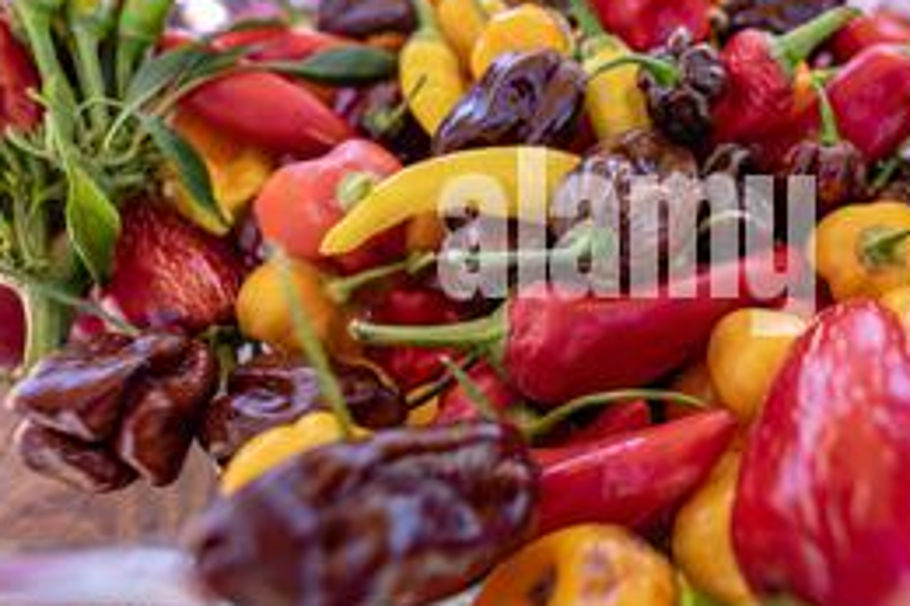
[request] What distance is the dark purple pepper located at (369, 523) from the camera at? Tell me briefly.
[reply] Maybe 0.19 metres.
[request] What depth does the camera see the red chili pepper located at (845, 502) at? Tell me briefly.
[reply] 0.19 metres or so.
